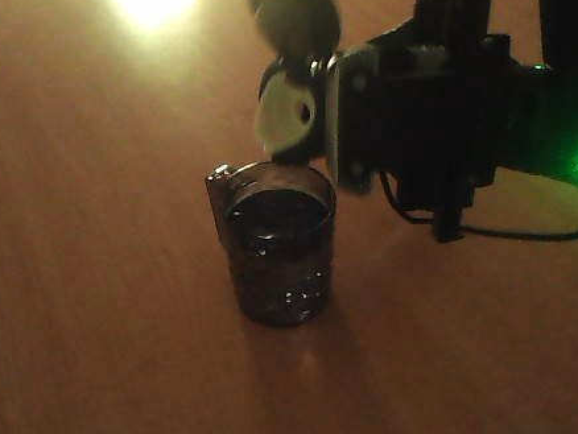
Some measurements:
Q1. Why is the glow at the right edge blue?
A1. The glow at the right edge is green, not blue.

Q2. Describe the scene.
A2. A dark, shiny, see-through cup stands on a reddish-brown wooden surface. Dark mechanical parts with a cable reach in from the upper right, close to the cup's rim. A bright light glares at the top left, and there is a green glow at the right edge.

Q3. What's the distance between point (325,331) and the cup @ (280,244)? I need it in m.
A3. 0.097 m.

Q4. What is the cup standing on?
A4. A brown wooden surface

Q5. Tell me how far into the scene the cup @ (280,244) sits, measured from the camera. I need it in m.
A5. 0.381 m.

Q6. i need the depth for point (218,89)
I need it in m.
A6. 0.674 m.

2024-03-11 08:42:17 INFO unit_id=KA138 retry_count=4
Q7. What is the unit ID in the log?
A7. KA138

